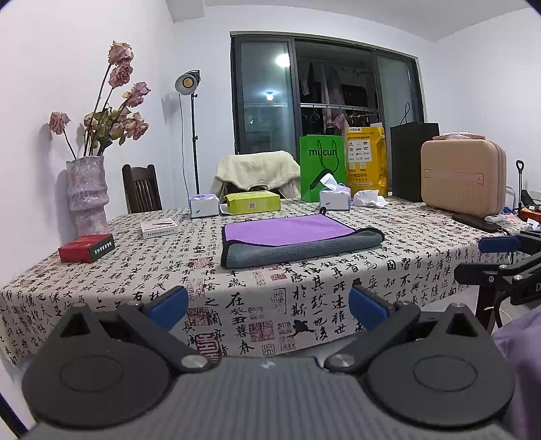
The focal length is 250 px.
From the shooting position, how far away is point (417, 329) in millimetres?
78

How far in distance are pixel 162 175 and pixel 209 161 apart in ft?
1.985

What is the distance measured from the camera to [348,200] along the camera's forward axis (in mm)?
782

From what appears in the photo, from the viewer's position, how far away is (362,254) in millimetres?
415

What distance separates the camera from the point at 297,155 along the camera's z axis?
2.537 metres

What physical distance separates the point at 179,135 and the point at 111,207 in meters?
1.275

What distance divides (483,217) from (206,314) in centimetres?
75.7

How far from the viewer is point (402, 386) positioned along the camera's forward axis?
0.044 metres

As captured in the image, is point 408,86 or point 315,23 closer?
point 315,23

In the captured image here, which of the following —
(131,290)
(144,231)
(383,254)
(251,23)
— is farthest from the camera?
(251,23)

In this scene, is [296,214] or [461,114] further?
[461,114]

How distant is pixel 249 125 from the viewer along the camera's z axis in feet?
7.865

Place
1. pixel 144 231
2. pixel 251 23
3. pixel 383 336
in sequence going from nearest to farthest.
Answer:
pixel 383 336
pixel 144 231
pixel 251 23

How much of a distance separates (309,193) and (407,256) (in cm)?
65.2

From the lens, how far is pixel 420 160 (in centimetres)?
82.9

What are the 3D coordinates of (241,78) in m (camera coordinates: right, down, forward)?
(-0.269, -1.474, 2.222)

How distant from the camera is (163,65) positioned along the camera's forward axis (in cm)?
167.3

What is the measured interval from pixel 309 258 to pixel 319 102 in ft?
11.862

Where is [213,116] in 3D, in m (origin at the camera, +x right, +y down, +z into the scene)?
(-0.521, -1.019, 2.178)

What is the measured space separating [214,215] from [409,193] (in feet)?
2.544

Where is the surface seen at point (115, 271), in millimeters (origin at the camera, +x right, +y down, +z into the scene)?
(-275, 83, 388)

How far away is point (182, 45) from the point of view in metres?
1.937

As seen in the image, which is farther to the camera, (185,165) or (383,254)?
(185,165)
